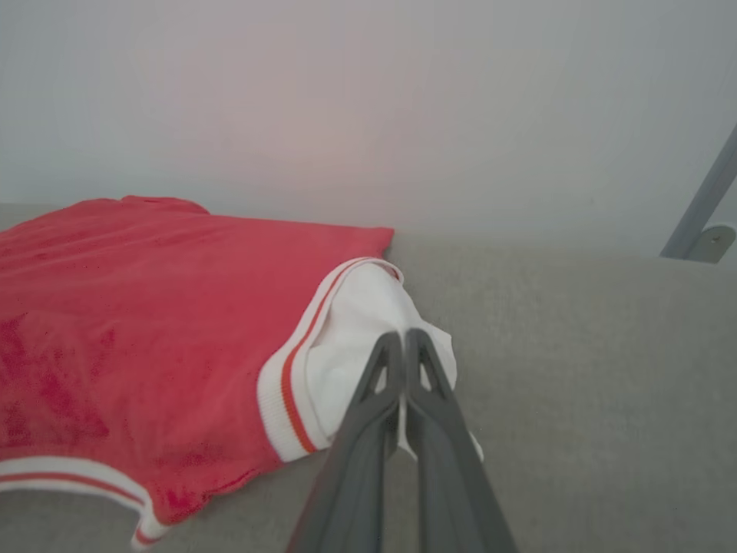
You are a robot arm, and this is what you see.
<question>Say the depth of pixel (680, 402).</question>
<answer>7.9 in.</answer>
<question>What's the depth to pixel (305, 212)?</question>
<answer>18.4 in.</answer>
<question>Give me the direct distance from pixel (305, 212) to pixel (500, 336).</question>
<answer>11.9 in.</answer>
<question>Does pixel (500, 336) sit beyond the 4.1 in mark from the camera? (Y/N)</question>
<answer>Y.</answer>
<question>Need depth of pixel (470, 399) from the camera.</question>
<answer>8.4 in.</answer>
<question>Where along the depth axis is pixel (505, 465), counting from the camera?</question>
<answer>7.5 in.</answer>
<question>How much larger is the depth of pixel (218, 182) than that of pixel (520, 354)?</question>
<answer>9.3 in.</answer>
